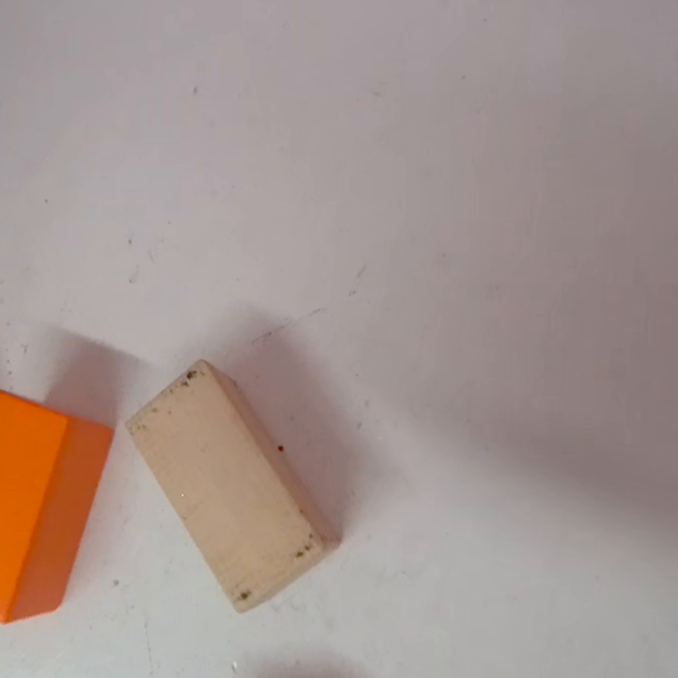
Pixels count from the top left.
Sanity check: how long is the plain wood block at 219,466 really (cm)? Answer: roughly 6.1 cm
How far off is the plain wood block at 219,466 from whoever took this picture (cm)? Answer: roughly 18.3 cm
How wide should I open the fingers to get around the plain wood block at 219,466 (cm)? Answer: roughly 3.2 cm
